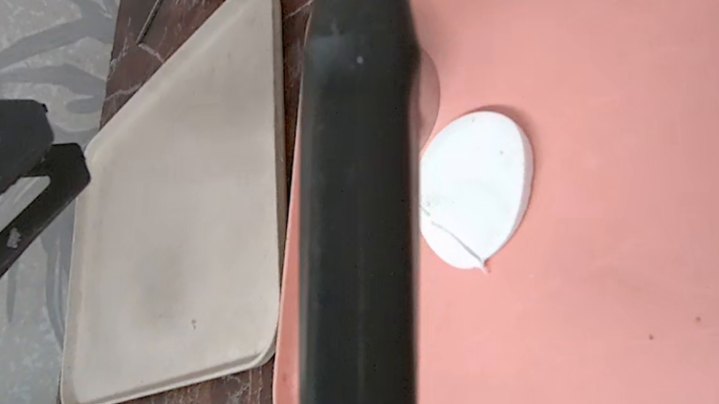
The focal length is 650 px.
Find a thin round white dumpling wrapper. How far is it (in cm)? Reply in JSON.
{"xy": [478, 158], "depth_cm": 29.5}
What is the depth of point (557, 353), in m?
0.26
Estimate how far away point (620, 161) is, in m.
0.25
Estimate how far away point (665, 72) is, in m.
0.24
